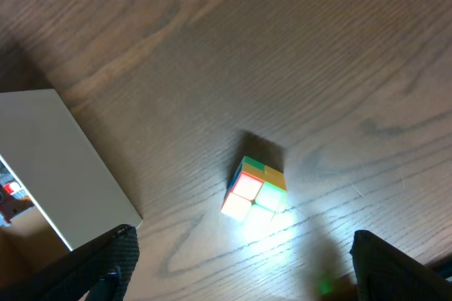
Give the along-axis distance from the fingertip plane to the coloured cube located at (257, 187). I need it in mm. 152 mm.
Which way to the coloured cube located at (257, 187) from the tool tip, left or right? Right.
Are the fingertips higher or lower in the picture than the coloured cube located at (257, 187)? Lower.
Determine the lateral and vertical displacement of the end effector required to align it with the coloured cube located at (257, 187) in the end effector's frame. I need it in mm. Right 13 mm, down 72 mm.
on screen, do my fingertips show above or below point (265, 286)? Above.
